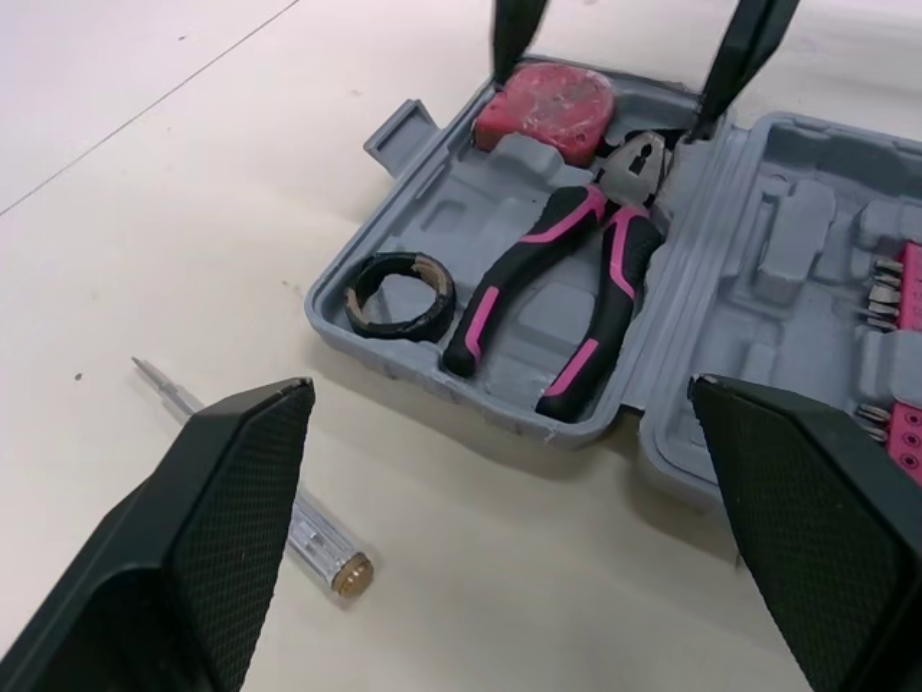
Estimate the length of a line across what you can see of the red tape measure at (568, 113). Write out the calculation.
Actual span ≈ 6.0 cm
Edges: (491, 101), (610, 121)
Span in pixels = √((610 − 491)² + (121 − 101)²) = 121 px
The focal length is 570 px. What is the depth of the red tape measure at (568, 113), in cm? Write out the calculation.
Depth = focal length × actual span / span in pixels = 570 × 6.0 / 121 = 28.3 cm
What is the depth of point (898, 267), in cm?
21.1
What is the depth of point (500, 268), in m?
0.217
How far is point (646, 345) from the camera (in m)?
0.197
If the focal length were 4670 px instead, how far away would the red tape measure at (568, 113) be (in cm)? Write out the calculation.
Depth = focal length × actual span / span in pixels = 4670 × 6.0 / 121 = 231.6 cm
